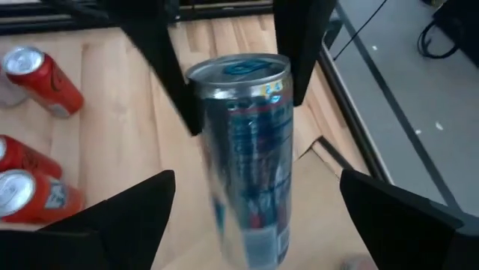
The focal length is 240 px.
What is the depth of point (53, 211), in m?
0.318
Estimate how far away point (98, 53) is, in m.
0.524
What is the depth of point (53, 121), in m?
0.448
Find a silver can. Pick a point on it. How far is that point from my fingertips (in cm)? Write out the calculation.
Where the fingertips would meet: pixel (260, 178), depth: about 10.9 cm
Silver can: pixel (247, 150), depth: about 11.3 cm
Ahead = object depth - fingertip depth = 11.3 - 10.9 = 0.4 cm
Right of the fingertips: about -0.6 cm
Down from the fingertips: about -1.2 cm
Total distance = sqrt(ahead^2 + right^2 + down^2) = sqrt(0.4^2 + (-0.6)^2 + (-1.2)^2) = 1.4 cm
